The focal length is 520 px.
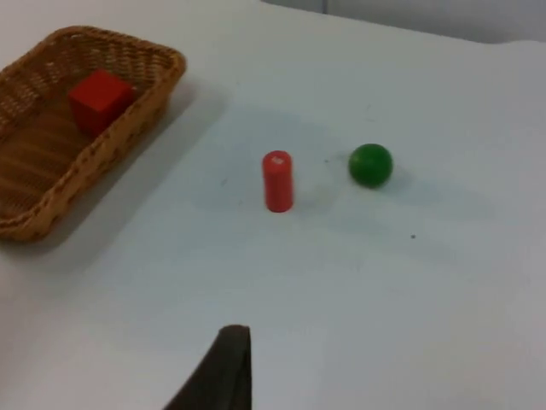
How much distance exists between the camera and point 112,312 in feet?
1.51

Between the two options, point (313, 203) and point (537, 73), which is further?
point (537, 73)

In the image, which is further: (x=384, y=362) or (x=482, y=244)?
(x=482, y=244)

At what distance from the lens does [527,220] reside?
49.8 cm

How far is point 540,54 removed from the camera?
26.63 inches

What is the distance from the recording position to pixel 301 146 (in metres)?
0.59

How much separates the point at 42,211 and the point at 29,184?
106mm

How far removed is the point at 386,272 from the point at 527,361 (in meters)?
0.13

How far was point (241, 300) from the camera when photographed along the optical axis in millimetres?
460

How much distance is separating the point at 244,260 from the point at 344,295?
0.10 meters

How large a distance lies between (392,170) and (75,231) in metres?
0.33

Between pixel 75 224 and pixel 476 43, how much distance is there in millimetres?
557

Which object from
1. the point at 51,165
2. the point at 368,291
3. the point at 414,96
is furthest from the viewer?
the point at 414,96

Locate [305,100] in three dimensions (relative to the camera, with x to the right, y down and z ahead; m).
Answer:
(0.042, -0.148, 0.644)

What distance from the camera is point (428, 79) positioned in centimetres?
65.6

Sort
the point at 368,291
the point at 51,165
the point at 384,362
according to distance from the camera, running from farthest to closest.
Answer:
the point at 51,165 → the point at 368,291 → the point at 384,362

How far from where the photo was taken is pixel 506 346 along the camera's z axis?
0.42 meters

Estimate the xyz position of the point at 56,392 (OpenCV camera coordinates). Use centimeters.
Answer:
(-17.1, 13.7, 41.6)

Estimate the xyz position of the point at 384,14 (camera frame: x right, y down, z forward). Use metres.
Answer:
(0.163, -0.300, 0.764)

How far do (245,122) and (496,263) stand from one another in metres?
0.32

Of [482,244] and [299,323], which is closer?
[299,323]

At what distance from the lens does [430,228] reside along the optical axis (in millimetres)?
500

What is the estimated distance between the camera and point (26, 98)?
24.61 inches
